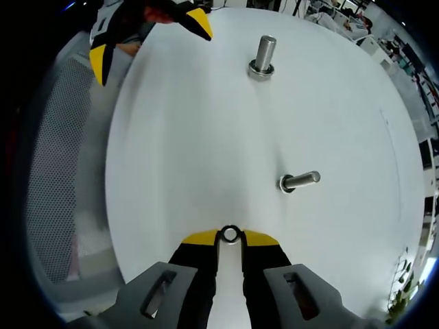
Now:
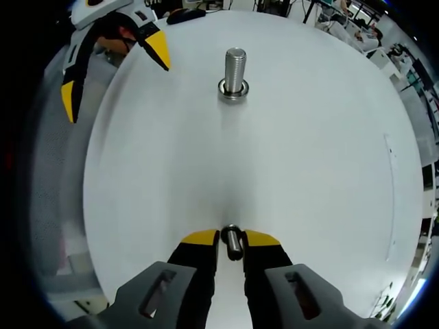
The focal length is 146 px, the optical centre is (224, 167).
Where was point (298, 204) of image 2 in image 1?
[326, 157]
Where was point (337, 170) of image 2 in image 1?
[347, 132]
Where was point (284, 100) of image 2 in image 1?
[298, 79]
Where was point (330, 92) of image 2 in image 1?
[331, 74]
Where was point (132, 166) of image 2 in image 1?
[172, 134]
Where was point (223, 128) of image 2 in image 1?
[258, 98]
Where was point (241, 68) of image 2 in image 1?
[271, 51]
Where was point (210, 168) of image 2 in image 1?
[254, 129]
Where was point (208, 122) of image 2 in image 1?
[244, 93]
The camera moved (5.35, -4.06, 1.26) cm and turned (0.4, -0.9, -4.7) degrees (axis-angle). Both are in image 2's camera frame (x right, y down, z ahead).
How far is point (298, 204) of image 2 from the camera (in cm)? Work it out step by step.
Match in image 1: (326, 157)
Lens distortion: too large to triangulate
Depth ≈ 13.9 cm
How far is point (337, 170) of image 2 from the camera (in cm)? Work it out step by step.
Match in image 1: (347, 132)
Lens distortion: too large to triangulate
Depth ≈ 14.7 cm
